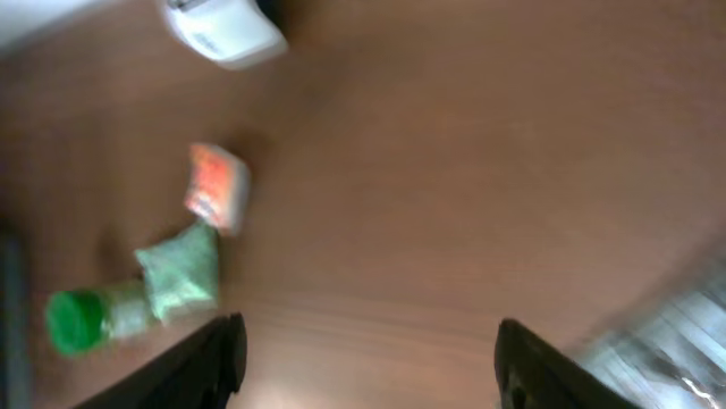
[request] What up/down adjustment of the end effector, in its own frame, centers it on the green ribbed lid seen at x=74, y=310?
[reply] Down 187 mm
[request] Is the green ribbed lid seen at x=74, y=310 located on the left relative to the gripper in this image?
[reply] Yes
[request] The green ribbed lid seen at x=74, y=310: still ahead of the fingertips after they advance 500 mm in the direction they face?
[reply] No
